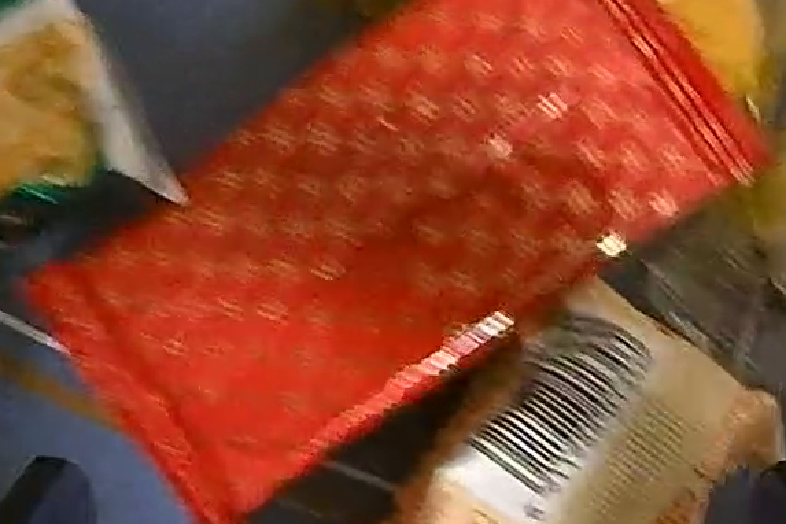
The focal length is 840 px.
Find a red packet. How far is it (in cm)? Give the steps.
Location: (530, 118)
Opposite edges: (298, 82), (487, 348)
Size in the image = √((487 − 298)² + (348 − 82)²) = 326 px
Actual size ≈ 5.5 cm
Distance = focal length × actual size ÷ size in the image = 840 × 5.5 ÷ 326 = 14.2 cm
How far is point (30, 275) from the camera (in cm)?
14.5
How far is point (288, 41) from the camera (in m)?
0.169
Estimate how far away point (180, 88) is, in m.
0.161
